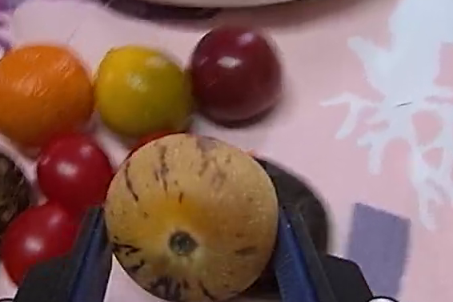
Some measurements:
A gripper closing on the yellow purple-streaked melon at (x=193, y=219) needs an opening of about 4.0 cm.
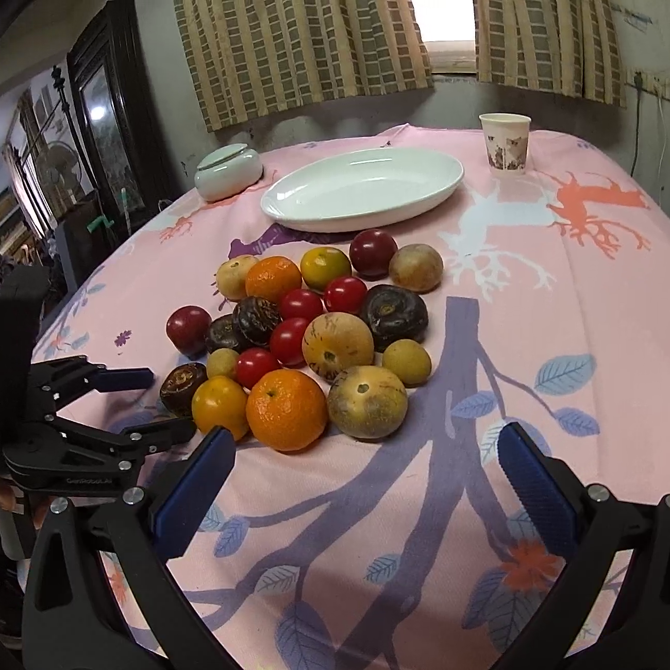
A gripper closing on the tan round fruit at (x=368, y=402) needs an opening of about 4.1 cm.
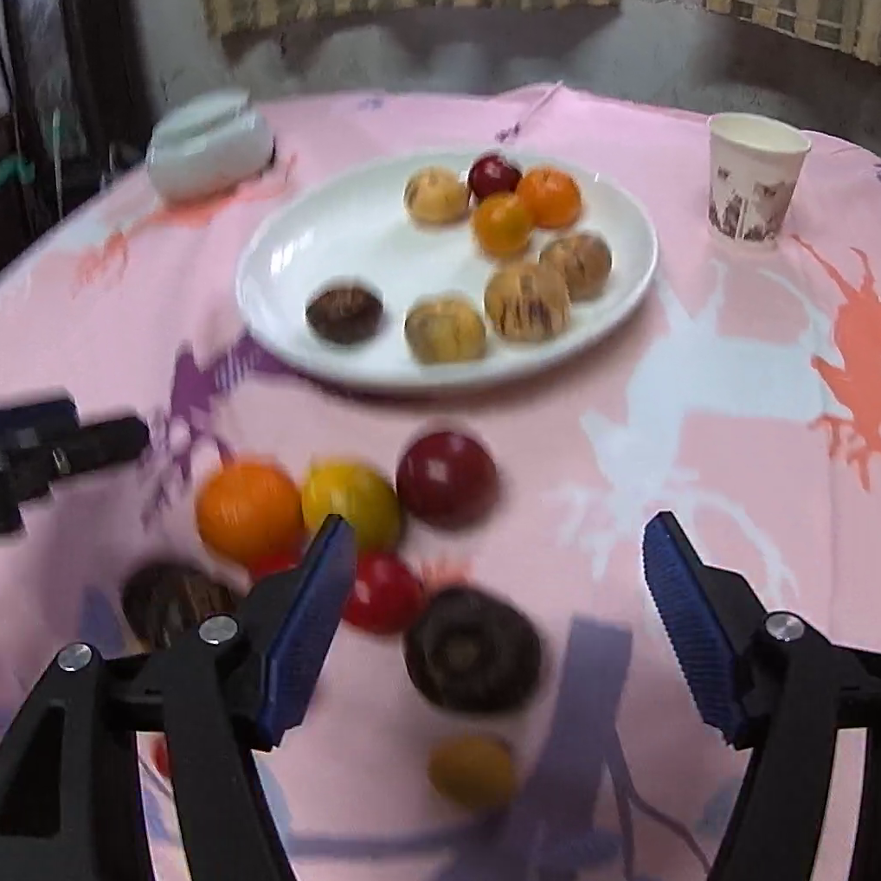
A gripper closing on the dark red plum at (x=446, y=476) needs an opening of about 4.0 cm.
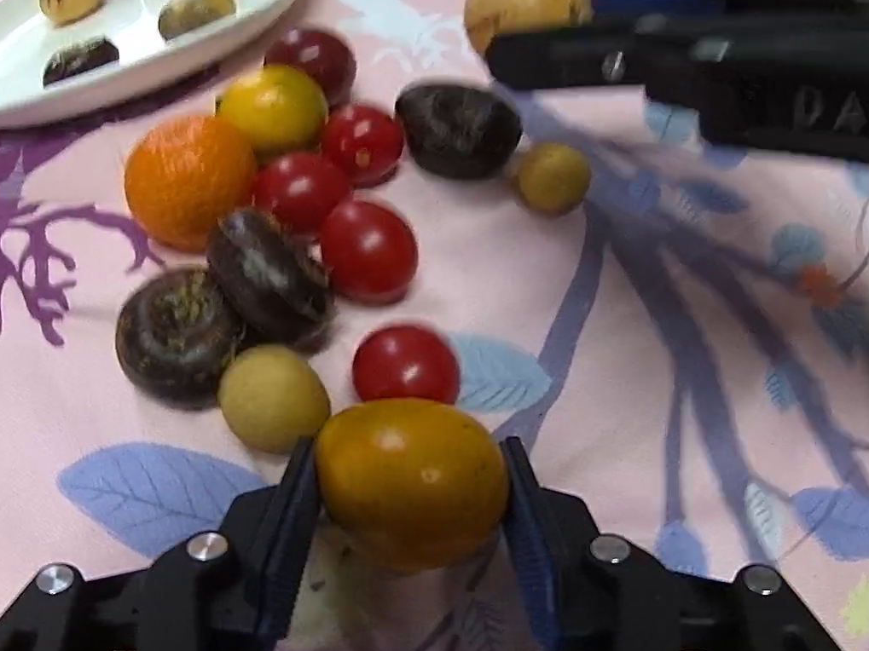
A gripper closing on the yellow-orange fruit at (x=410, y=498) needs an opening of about 3.8 cm.
